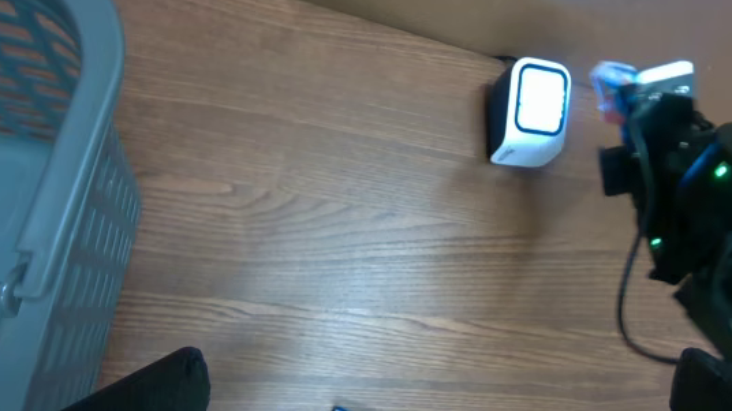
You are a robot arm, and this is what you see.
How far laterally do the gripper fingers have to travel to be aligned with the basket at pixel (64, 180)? left 168 millimeters
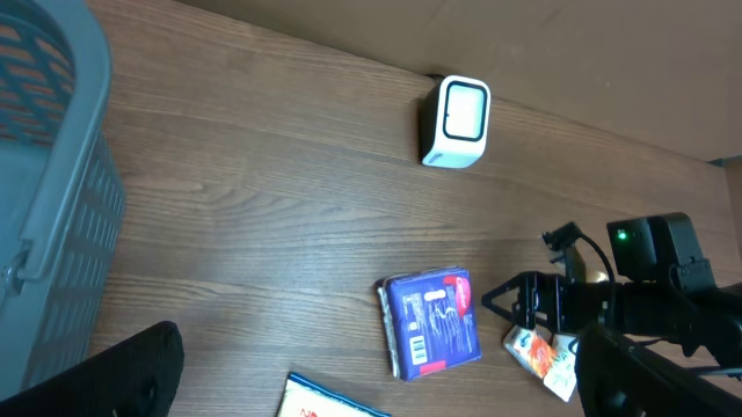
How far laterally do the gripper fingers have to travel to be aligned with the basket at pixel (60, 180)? left 168 millimeters
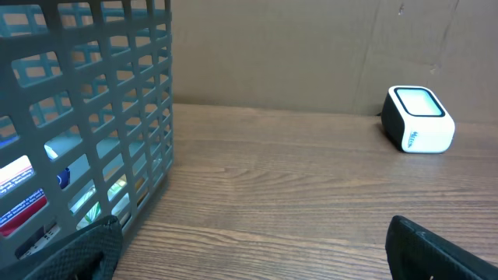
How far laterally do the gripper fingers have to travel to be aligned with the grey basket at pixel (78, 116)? left 113 millimeters
